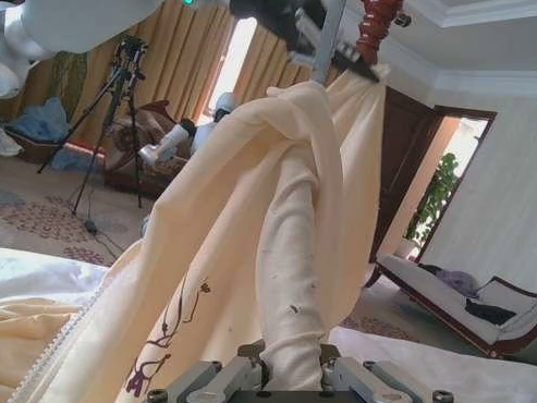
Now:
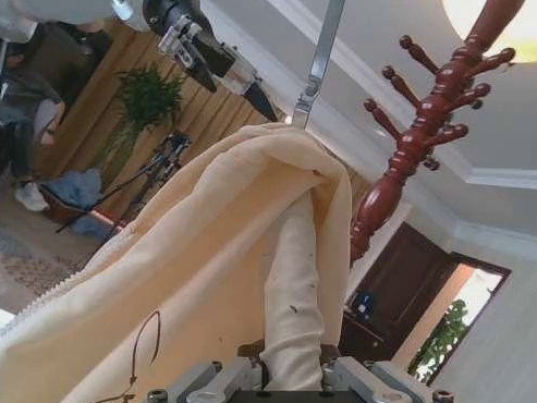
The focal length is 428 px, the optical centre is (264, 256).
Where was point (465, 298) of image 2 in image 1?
[454, 151]
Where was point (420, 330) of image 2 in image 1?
[414, 192]
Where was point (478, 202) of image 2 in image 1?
[456, 46]
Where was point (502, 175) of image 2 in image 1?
[479, 11]
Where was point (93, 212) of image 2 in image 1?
[67, 145]
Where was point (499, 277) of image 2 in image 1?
[485, 122]
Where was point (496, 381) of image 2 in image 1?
[491, 224]
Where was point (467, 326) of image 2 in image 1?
[459, 177]
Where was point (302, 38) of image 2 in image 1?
out of view
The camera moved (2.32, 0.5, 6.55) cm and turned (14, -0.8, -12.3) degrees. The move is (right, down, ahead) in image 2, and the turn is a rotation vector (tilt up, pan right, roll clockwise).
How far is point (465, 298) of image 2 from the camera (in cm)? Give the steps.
In image 1: (454, 151)
Lens distortion: small
Without the rotation = (454, 151) rotated by (-14, 0.8, 12.3) degrees = (464, 299)
Parallax in x = 464 - 465 = -1 px, too small to triangulate
Estimated depth ≈ 480.7 cm
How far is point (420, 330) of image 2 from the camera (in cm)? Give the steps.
In image 1: (414, 192)
Lens distortion: small
Without the rotation = (414, 192) rotated by (-14, 0.8, 12.3) degrees = (420, 331)
Parallax in y = 331 - 330 = 1 px, too small to triangulate
Estimated depth ≈ 531.3 cm
